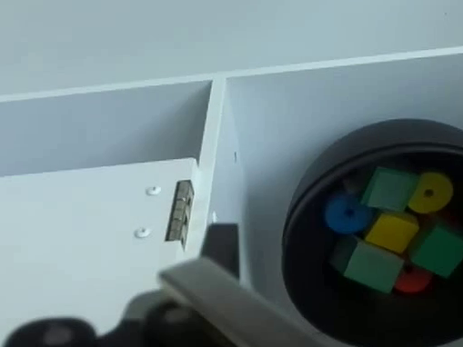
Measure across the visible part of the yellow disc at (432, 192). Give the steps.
Physical size ~ 2.7 cm
Endpoints: (423, 214), (441, 173)
Size in the image = sqrt((441 - 423)**2 + (214 - 173)**2) = 45 px
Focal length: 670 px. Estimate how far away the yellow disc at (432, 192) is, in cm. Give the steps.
Depth = focal length * physical size / size in the image = 670 * 2.7 / 45 = 40.2 cm
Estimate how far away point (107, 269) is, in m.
0.30
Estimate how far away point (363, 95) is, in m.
0.40
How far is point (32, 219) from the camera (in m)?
0.34
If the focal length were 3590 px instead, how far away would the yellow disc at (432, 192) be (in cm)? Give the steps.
Depth = focal length * physical size / size in the image = 3590 * 2.7 / 45 = 215.4 cm
